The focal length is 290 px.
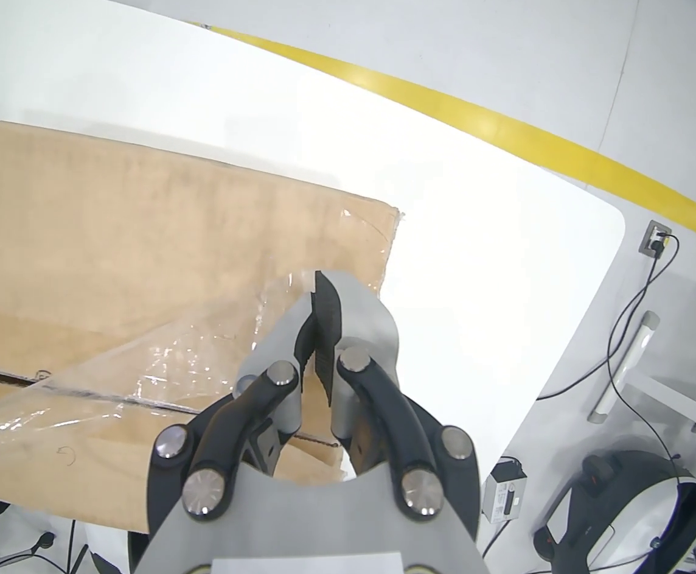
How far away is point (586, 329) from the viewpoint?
1.101 m

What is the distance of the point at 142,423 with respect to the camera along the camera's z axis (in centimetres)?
15.3

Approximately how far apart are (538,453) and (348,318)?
1.513m

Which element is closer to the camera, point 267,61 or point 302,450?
point 302,450

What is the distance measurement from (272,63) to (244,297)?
0.232 meters

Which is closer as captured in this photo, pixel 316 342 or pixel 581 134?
pixel 316 342

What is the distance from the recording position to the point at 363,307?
98 millimetres

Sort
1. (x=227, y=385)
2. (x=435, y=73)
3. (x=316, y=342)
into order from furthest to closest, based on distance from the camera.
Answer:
(x=435, y=73), (x=227, y=385), (x=316, y=342)

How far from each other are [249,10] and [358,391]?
3.317ft

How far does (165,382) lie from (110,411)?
0.038 meters

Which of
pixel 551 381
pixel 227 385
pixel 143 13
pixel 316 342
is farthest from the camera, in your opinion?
pixel 551 381

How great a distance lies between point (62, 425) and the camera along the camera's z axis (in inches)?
5.79

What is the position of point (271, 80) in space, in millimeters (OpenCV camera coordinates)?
(-70, -185, 253)

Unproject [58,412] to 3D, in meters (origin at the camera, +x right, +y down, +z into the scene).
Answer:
(-0.157, 0.069, 0.144)

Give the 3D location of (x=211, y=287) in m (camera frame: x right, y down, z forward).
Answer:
(-0.067, 0.002, 0.138)

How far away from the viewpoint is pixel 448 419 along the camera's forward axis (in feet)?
1.291

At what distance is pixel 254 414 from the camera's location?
0.242 ft

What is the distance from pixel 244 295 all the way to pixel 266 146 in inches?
7.38

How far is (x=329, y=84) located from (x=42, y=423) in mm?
322

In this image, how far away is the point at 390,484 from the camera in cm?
6.3

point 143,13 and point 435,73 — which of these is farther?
point 435,73

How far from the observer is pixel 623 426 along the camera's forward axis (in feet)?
4.232

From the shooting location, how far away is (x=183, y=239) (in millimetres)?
132
